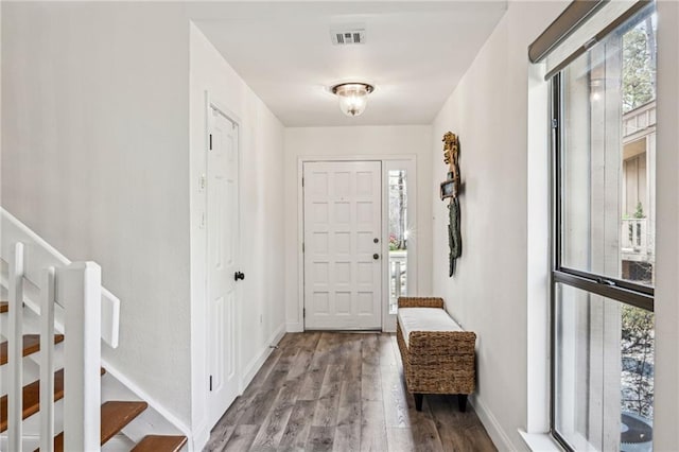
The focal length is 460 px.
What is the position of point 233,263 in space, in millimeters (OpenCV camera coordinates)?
(-762, 272, 3312)

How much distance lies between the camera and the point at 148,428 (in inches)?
97.9

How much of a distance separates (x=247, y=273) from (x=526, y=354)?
2.23 meters

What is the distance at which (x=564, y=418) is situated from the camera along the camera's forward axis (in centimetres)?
200

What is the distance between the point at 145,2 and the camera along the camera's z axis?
2488 millimetres

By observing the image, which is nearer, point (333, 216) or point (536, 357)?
point (536, 357)

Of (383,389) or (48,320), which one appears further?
(383,389)

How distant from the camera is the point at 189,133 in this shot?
248 centimetres

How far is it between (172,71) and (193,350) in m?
1.52

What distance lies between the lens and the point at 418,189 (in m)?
5.23

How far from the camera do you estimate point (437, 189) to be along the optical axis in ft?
15.8

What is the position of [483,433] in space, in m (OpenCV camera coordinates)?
(0.86, 1.24, 2.74)

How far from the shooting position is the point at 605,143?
1667 mm

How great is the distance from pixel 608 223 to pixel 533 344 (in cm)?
73

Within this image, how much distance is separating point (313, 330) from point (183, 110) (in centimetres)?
346

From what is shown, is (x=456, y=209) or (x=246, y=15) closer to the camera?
(x=246, y=15)

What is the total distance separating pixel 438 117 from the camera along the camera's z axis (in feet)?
15.3

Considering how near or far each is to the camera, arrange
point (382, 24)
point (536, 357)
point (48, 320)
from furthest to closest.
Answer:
point (382, 24), point (536, 357), point (48, 320)

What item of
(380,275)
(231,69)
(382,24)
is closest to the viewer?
(382,24)

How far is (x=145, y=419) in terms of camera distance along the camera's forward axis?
2.48m

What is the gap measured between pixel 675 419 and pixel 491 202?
170 centimetres

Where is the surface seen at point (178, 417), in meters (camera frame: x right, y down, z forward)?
(-0.87, 1.03, 2.48)

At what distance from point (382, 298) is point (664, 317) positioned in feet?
13.7
